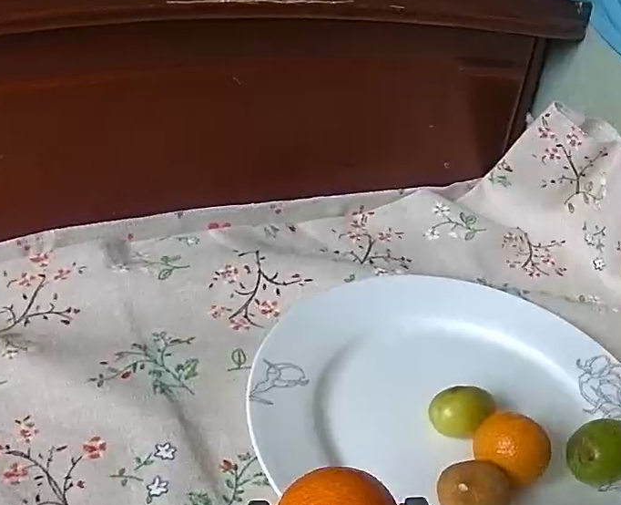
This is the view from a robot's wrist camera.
Tell me the distance from the viewpoint to the small mandarin @ x=511, y=448. Roughly is fine. Answer: ~26 centimeters
What distance separates the small green fruit @ x=461, y=409 from the camera? Roughly is fine. Answer: ~28 centimeters
Estimate, in the real 3D scene, the distance from the brown fruit @ x=474, y=491 to the dark wooden cabinet @ x=178, y=107. Roughly is fine. Answer: ~25 centimeters
Tell me the distance between the camera and the surface at x=29, y=129. Roughly is fine. Answer: ~33 centimeters
How far off is the surface at x=14, y=348 from whoever took this picture? Roughly is fine. Answer: ~30 centimeters
Find the distance between the brown fruit @ x=474, y=491 and the camera. Roughly is fine. Answer: ~24 centimeters
What is the depth value of the dark wooden cabinet @ x=178, y=107? Roughly is fine. Answer: ~36 centimeters
From this vantage point, how far off is the green lime-like fruit @ x=599, y=450? Roughly is fine. Answer: ~26 centimeters
